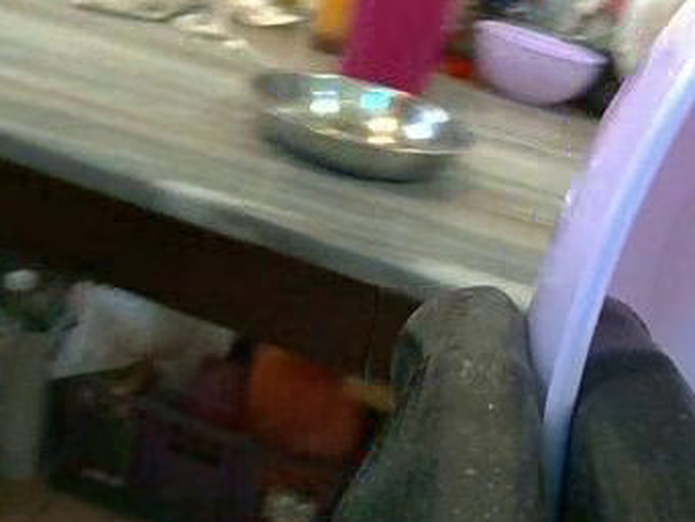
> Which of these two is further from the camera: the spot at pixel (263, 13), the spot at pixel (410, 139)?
spot at pixel (263, 13)
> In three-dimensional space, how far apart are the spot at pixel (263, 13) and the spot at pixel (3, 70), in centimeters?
35.4
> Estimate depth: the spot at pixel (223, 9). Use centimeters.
78.2
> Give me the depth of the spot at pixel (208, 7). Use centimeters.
78.6
